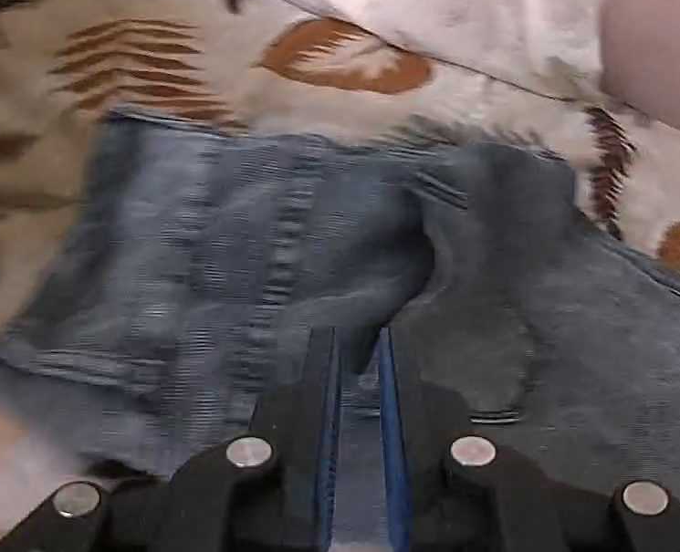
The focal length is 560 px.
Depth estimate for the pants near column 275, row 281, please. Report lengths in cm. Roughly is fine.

23 centimeters

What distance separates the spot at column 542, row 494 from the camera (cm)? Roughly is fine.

7 centimeters

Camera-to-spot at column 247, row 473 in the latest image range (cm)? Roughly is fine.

8 centimeters

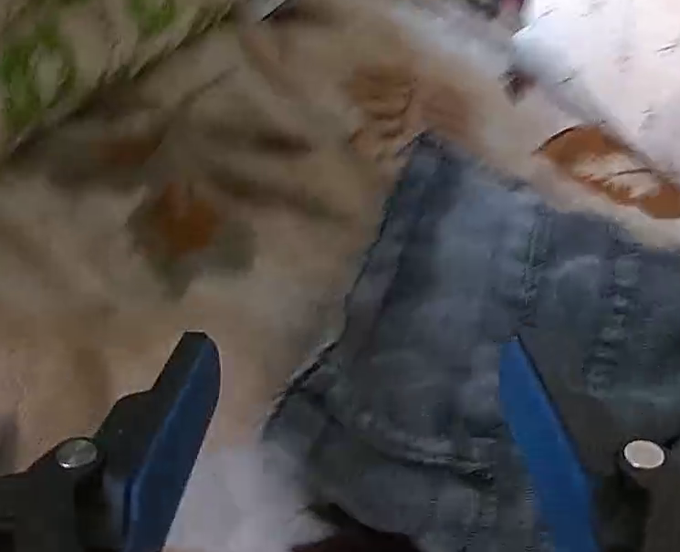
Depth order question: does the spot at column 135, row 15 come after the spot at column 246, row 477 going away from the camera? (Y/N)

Y

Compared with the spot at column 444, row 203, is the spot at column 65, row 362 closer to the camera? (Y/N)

Y

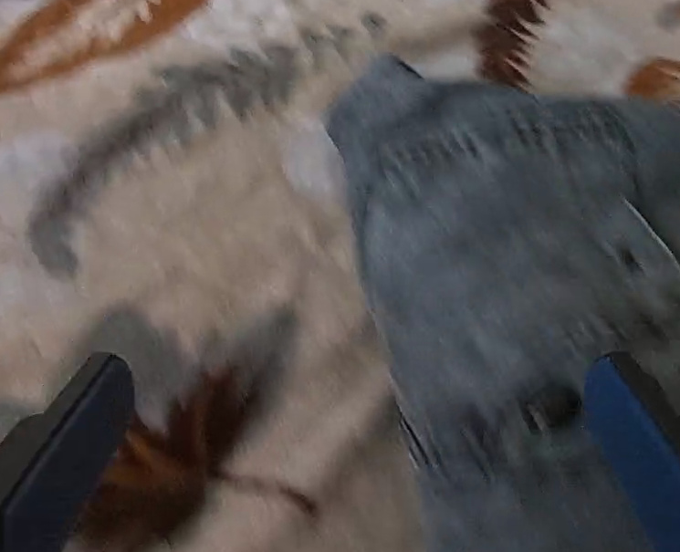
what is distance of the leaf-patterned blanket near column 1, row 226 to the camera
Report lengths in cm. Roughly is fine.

21 centimeters

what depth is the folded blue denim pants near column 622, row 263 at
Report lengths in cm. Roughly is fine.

15 centimeters

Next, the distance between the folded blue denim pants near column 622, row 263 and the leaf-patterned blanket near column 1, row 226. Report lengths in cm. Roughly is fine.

24 centimeters

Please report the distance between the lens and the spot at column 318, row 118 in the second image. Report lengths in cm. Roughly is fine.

30 centimeters

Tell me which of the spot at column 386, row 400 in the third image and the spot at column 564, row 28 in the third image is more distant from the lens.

The spot at column 564, row 28 in the third image

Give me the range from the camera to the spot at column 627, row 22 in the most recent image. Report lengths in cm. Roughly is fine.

33 centimeters

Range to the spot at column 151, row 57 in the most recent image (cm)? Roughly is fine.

27 centimeters

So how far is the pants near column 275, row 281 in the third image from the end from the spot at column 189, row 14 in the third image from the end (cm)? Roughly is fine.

27 centimeters

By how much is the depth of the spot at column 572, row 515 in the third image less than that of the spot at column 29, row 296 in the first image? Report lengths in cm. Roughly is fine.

9 centimeters

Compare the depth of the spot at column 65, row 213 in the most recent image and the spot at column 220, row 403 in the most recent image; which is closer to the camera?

The spot at column 220, row 403 in the most recent image

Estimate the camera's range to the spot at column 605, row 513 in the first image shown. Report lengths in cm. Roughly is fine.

7 centimeters

